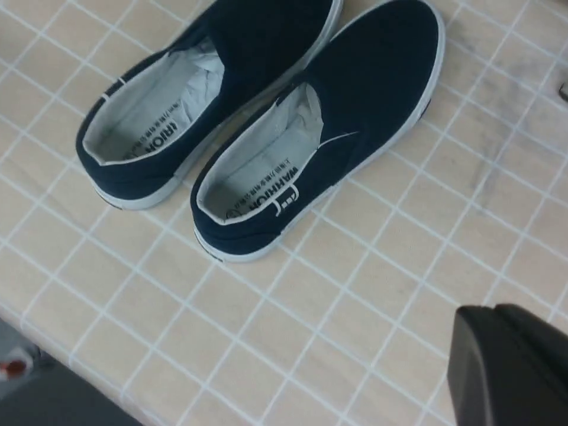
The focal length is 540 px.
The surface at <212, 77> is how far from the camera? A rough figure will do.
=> Around 42cm
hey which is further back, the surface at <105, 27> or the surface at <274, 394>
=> The surface at <105, 27>
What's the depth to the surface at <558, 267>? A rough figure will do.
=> Around 42cm
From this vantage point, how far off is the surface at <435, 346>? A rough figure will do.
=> Around 40cm
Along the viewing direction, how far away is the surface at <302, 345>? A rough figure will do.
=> Around 40cm
